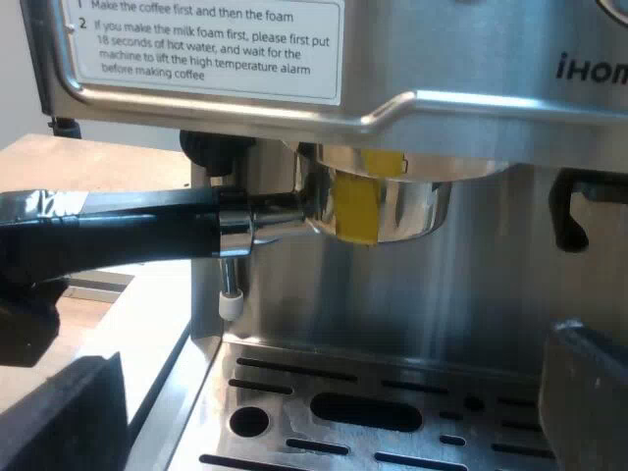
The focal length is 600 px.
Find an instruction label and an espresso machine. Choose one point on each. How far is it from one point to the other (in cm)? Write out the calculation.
Instruction label: pixel (269, 49), depth ~ 14.8 cm
Espresso machine: pixel (399, 221), depth ~ 22.0 cm
Gap across the image ~ 5.7 cm
Depth gap = 22.0 - 14.8 = 7.2 cm
Distance = sqrt(gap across the image**2 + depth gap**2) = sqrt(5.7**2 + 7.2**2) = 9.2 cm
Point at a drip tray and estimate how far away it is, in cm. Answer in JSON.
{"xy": [276, 409], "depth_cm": 30.0}
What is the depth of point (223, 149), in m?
0.278
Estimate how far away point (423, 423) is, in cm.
29.6
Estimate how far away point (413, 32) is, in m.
0.142
